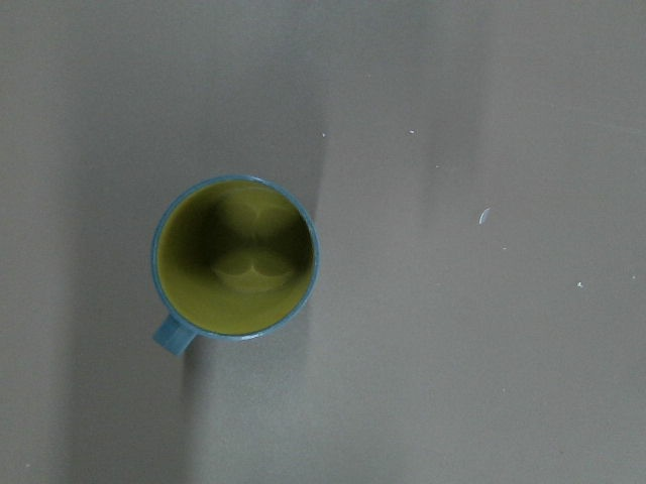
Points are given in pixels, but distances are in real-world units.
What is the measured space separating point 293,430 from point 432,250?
16.4 cm

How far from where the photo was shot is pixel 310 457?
34.0 cm

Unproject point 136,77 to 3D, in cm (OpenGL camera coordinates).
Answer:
(-12.6, 11.0, -31.4)

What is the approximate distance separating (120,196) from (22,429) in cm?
17.9

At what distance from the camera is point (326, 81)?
12.64 inches

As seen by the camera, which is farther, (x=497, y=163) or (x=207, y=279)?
(x=497, y=163)

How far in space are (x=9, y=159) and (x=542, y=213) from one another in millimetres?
372

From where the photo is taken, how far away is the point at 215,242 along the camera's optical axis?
0.324 metres

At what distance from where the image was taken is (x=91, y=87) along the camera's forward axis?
1.028 ft

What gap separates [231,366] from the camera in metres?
0.332

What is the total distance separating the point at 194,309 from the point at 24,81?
0.202 metres

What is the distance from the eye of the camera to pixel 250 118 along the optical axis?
32.1 centimetres

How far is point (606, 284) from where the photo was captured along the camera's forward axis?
34.2 centimetres

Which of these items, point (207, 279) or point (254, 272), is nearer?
point (207, 279)

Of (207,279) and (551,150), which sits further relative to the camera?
(551,150)

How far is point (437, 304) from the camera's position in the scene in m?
0.337

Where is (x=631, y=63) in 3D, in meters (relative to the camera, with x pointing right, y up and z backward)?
(0.219, 0.127, -0.330)

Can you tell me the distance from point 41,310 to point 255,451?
18.0 cm

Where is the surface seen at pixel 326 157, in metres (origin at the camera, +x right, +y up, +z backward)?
(0.002, 0.058, -0.325)

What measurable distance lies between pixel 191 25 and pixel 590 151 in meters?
0.293

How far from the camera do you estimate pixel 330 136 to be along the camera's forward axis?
1.064 feet
